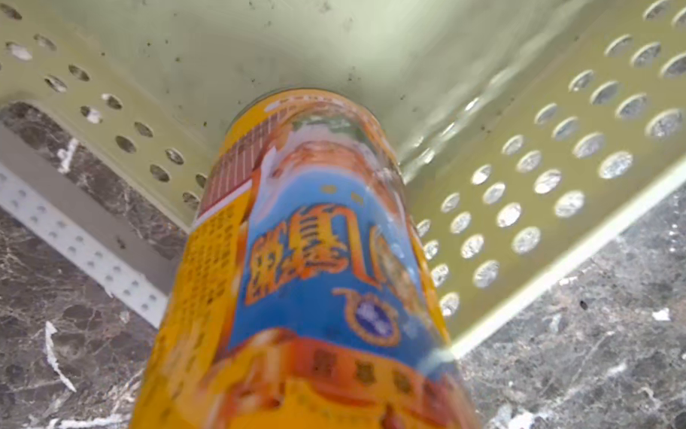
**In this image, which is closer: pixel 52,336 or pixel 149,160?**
Pixel 149,160

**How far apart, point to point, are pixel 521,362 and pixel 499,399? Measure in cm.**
2.3 cm

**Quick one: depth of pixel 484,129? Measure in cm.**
20.2 cm

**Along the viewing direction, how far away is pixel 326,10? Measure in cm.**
18.9 cm

